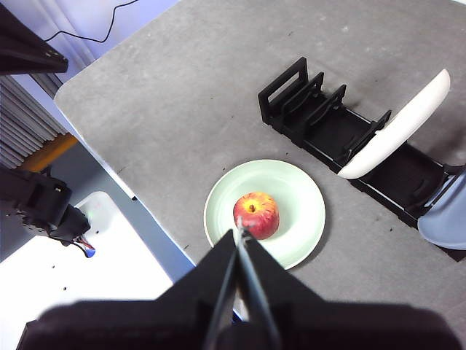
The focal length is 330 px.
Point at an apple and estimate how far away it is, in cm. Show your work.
Pixel: (256, 208)
Edges: (237, 201), (277, 226)
Span in pixels = sqrt((277 - 237)**2 + (226 - 201)**2) = 47 px
True span ~ 7.4 cm
Distance from the camera = focal length * true span / span in pixels = 330 * 7.4 / 47 = 52.0 cm
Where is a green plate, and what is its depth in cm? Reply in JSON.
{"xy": [293, 189], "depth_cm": 57.0}
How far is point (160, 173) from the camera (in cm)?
64.1
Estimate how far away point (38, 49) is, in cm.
29.1
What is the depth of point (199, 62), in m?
0.779
